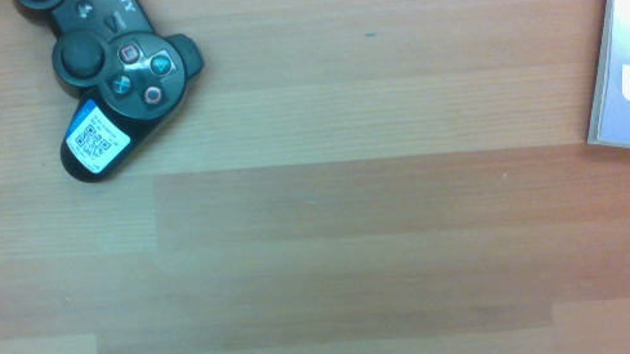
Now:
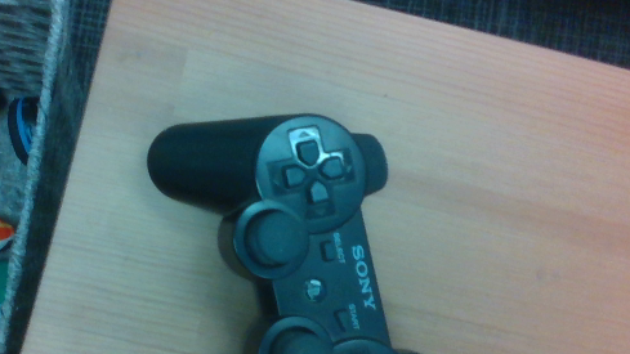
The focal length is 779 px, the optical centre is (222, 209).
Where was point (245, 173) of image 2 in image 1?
out of view
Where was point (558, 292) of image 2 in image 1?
out of view
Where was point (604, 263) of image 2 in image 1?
out of view
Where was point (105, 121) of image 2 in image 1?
out of view
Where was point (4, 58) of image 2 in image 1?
out of view
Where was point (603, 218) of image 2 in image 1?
out of view
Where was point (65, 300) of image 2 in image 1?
out of view
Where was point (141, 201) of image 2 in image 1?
out of view
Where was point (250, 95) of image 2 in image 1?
out of view
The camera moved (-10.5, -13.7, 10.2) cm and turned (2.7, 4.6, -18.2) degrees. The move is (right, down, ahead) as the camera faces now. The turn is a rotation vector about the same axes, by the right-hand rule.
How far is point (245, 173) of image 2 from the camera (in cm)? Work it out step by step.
In image 1: out of view, so can't triangulate
Depth ≈ 29.7 cm
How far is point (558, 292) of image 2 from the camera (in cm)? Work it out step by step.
In image 1: out of view, so can't triangulate
Depth ≈ 34.8 cm
